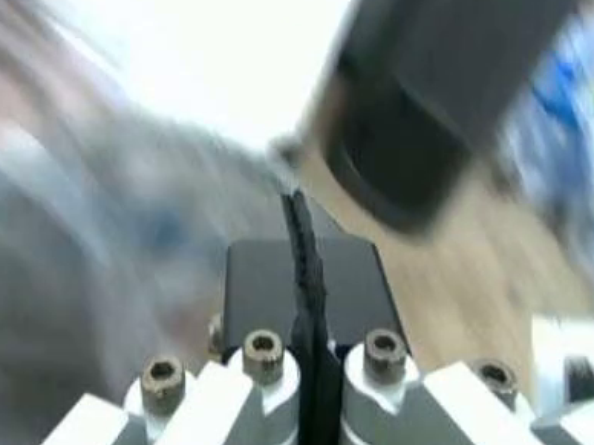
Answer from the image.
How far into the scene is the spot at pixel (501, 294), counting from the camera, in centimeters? It's roughly 84.4 cm from the lens.
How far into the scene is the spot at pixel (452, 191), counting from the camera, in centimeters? It's roughly 80.6 cm from the lens.
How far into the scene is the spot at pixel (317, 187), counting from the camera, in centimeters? It's roughly 80.8 cm from the lens.
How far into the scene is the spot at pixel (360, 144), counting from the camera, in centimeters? It's roughly 78.8 cm from the lens.
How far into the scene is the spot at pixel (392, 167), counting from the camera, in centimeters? It's roughly 77.4 cm from the lens.
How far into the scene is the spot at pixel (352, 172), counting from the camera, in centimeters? It's roughly 80.7 cm from the lens.
